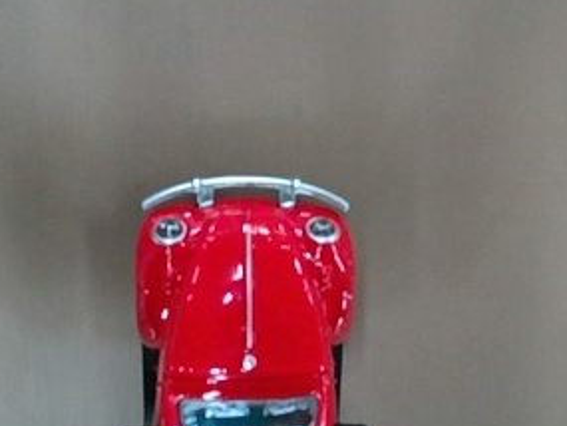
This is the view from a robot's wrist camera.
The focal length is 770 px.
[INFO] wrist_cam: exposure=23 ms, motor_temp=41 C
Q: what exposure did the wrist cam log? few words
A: 23 ms
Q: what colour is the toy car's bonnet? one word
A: Red
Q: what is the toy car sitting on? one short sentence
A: The toy car is on a plain grey-brown surface.
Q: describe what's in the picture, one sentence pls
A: A shiny toy car with a silver bumper and round headlights, seen from above and cut off at the bottom of the frame, sits on a plain grey-brown surface.
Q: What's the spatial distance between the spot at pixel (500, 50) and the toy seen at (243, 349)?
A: That's roughly 3.3 in.
